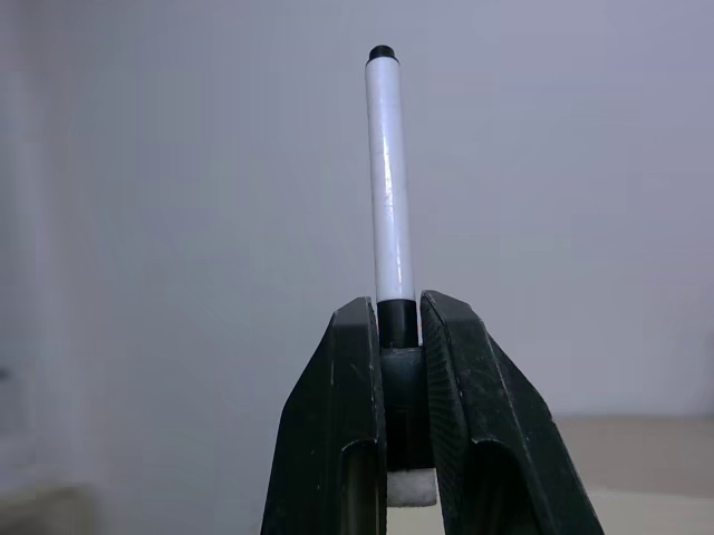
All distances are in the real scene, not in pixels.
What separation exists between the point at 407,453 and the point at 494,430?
2.4 centimetres

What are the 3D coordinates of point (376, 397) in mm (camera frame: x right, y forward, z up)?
(3, 63, -19)

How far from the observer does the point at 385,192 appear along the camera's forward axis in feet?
0.340

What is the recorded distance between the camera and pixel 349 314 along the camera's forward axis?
0.086m

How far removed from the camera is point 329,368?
0.069 metres

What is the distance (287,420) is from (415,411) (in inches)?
1.01

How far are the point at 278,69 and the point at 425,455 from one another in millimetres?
830

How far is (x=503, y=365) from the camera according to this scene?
69 mm

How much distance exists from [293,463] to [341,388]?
1.2cm

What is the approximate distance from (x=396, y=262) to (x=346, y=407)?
1.67 inches

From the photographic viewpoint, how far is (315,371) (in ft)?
0.228

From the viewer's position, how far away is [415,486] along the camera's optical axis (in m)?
0.077

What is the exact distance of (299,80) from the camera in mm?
777

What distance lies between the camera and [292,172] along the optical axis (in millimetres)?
801

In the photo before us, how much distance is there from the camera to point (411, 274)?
99 mm

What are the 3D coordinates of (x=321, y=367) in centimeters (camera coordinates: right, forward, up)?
(-0.6, 7.0, -1.6)

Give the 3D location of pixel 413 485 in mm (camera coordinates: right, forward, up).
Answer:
(10, 77, -38)
